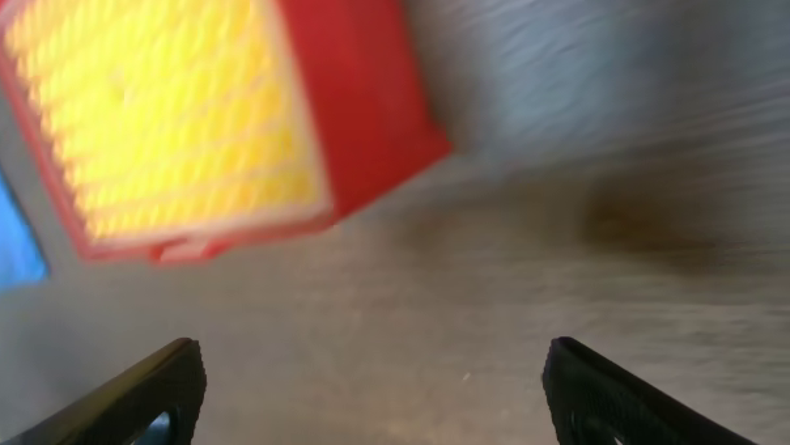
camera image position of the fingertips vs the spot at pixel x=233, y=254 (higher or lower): lower
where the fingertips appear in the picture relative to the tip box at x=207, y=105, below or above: below
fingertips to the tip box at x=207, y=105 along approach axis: 2.4 cm
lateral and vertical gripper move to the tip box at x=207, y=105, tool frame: left by 3.9 cm and up by 4.9 cm
